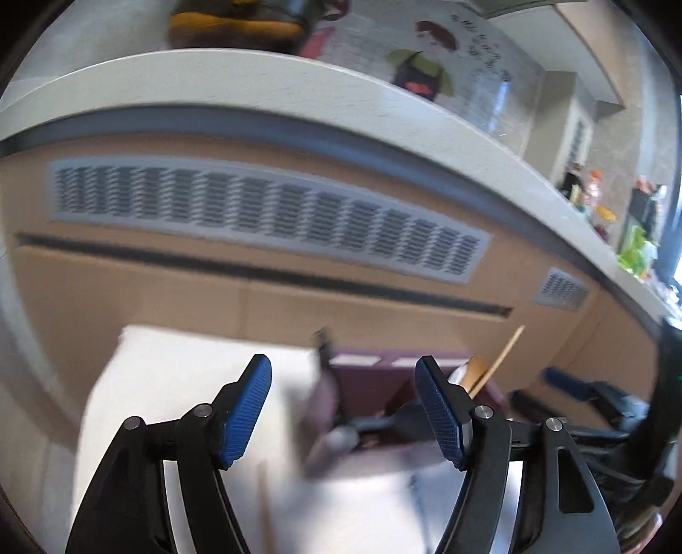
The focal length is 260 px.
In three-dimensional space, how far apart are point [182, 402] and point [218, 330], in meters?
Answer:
about 0.111 m
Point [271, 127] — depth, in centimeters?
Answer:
about 19.8 cm
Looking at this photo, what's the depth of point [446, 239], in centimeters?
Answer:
about 29.8 cm
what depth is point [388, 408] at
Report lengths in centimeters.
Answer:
about 25.2 cm
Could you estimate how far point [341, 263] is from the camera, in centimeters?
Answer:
about 29.0 cm
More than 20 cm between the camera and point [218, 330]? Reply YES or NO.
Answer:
YES
